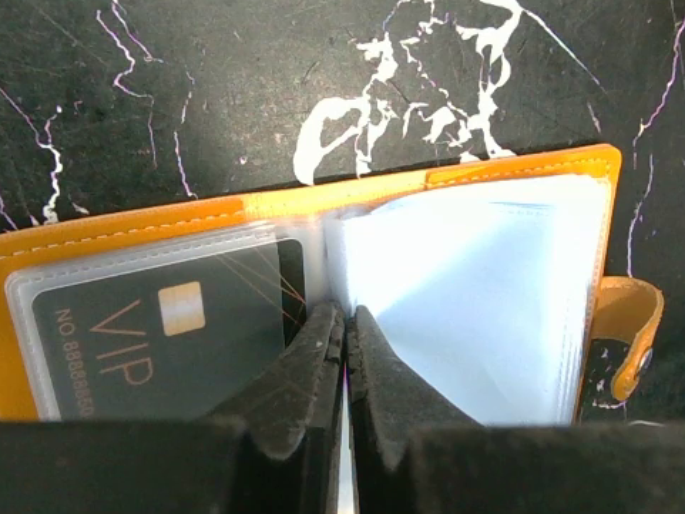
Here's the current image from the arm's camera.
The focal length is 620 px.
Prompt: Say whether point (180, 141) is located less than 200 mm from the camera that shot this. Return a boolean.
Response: true

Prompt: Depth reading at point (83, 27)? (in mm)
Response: The camera is 107 mm from point (83, 27).

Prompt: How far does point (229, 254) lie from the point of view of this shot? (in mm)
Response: 130 mm.

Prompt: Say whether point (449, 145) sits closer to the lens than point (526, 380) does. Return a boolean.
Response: true

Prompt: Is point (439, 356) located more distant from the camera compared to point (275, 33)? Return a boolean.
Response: true

